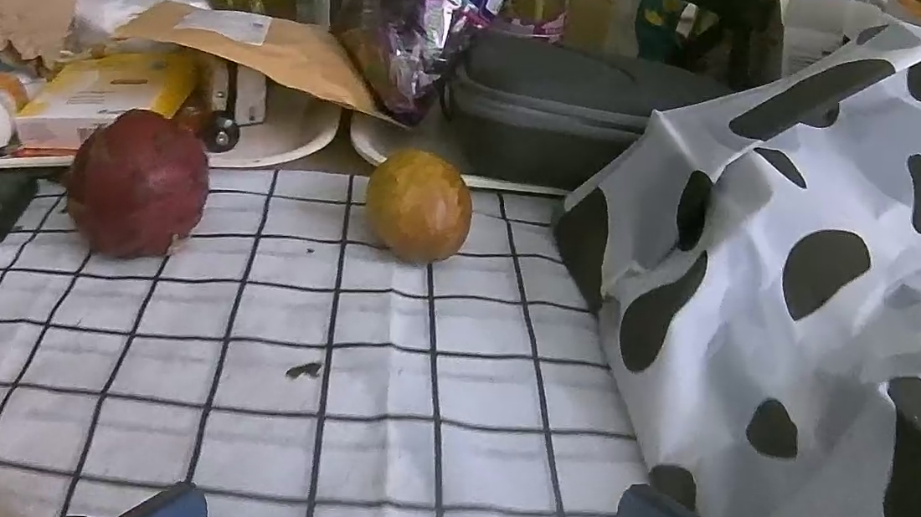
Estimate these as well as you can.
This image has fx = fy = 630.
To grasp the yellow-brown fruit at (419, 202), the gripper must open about 6 centimetres.
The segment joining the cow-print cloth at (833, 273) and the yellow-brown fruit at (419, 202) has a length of 20 centimetres.
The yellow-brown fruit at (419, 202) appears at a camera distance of 30 centimetres.
